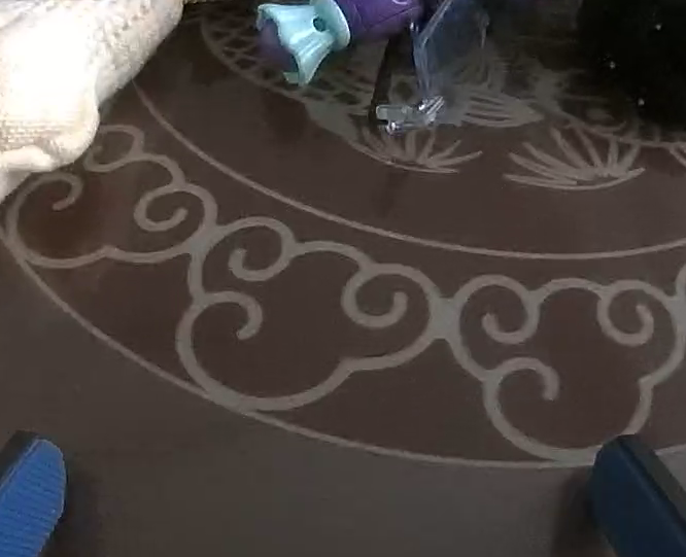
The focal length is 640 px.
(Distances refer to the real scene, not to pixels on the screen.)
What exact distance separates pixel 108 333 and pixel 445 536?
3.18 inches

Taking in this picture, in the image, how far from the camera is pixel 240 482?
0.114 m

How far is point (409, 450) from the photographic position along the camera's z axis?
118 mm

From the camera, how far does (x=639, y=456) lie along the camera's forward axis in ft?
0.322

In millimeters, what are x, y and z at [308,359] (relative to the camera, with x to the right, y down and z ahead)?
(-7, 16, 128)

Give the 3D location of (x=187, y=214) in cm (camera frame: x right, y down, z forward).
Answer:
(-3.7, -1.5, 14.8)

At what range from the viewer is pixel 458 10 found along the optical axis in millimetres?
161

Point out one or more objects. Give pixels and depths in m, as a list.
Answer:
- black velvet bag (669, 30): 0.154 m
- tabletop (339, 349): 0.129 m

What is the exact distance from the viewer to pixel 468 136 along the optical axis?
164mm

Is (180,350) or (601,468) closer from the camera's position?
(601,468)

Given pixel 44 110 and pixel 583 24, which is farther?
pixel 583 24

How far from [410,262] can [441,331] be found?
0.060 feet

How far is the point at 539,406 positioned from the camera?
0.402 feet

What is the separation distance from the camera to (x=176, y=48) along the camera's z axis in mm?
185

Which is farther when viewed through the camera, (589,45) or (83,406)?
(589,45)

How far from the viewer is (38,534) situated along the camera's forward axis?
0.097m

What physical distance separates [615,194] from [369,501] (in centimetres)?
10.0

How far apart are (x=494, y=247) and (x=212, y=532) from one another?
8.7cm
